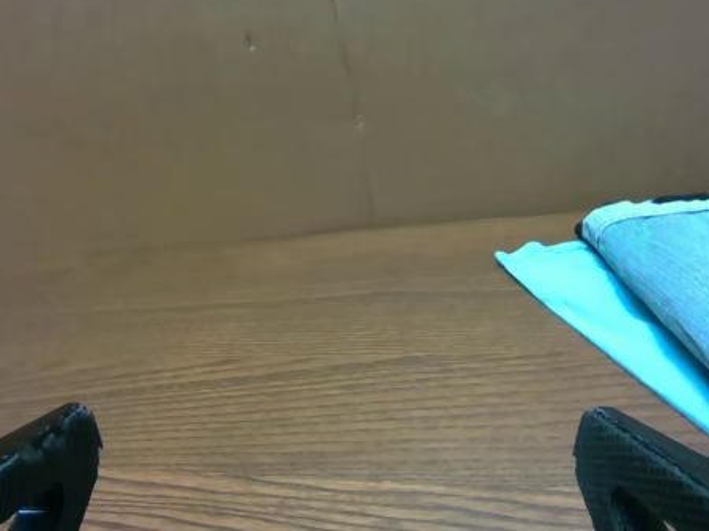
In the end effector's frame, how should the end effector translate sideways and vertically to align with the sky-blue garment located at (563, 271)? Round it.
right: 21 centimeters, then down: 14 centimeters
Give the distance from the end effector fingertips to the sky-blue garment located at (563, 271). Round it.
42 centimeters
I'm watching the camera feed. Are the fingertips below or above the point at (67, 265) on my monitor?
below
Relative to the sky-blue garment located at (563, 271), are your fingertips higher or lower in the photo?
lower
